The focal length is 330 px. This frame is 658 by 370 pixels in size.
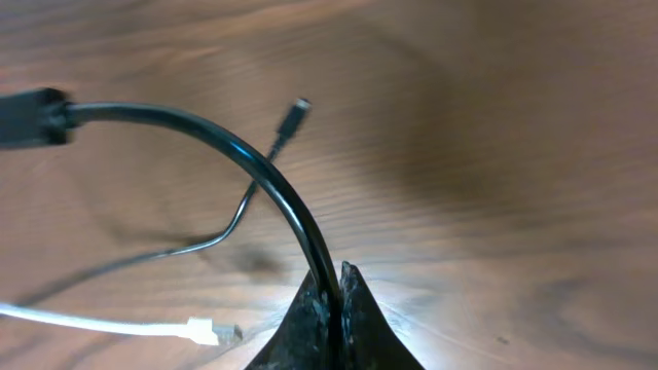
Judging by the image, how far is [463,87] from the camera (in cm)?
19.7

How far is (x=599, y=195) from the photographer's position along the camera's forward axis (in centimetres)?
17.9

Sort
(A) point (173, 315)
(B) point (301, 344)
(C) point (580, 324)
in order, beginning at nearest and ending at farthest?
(B) point (301, 344), (C) point (580, 324), (A) point (173, 315)

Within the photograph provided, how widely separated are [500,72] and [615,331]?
152mm

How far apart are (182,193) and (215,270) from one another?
5.7 centimetres

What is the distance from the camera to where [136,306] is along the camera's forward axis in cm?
23.0

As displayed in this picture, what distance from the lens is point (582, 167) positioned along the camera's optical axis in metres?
0.181

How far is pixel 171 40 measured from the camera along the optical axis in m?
0.238

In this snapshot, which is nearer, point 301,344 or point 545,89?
point 301,344

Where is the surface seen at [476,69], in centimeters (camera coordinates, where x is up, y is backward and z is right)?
(6.7, -19.6, 8.9)

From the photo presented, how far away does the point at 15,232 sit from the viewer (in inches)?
10.00

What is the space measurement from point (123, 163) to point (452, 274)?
0.234m

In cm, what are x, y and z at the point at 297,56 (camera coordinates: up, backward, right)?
(8.4, -21.8, -1.8)

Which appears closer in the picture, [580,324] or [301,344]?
[301,344]

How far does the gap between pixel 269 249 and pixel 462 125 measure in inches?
5.49

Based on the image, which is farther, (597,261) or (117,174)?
(117,174)

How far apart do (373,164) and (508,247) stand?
0.292 ft

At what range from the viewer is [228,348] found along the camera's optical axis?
0.705 feet

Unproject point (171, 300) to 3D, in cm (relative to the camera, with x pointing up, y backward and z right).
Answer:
(-7.9, -22.5, -10.5)

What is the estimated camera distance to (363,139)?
0.206 m

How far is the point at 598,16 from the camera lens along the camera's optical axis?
18.5 centimetres

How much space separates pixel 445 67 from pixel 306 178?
0.108 meters

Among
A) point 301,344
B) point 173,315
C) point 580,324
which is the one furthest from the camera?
point 173,315
